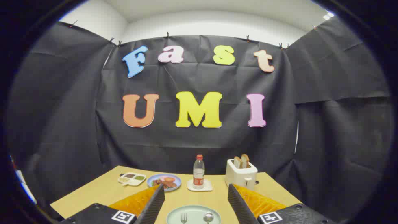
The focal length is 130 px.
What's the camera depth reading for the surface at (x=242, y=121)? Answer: 979 millimeters.
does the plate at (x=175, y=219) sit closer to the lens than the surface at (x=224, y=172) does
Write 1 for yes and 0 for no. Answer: 1
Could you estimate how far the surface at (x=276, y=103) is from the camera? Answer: 981 millimeters.
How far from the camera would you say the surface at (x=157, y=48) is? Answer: 1064 millimeters.
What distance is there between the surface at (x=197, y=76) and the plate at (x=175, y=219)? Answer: 1055 millimeters.
